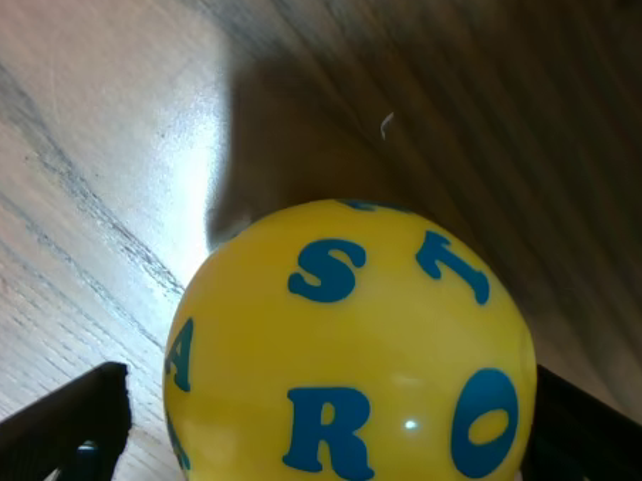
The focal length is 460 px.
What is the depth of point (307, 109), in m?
0.10
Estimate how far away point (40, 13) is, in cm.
9.8
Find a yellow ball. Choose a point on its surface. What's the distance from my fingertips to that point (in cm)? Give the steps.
Where the fingertips would meet: pixel (309, 389), depth ≈ 9.5 cm
Yellow ball: pixel (352, 368), depth ≈ 5.8 cm
Forward = object depth - fingertip depth = 5.8 - 9.5 = -3.7 cm
Right of the fingertips ≈ 0.6 cm
Down from the fingertips ≈ -1.6 cm
Total distance = √(forward² + right² + down²) = √((-3.7)² + 0.6² + (-1.6)²) = 4.1 cm
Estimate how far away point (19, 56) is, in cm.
10.2
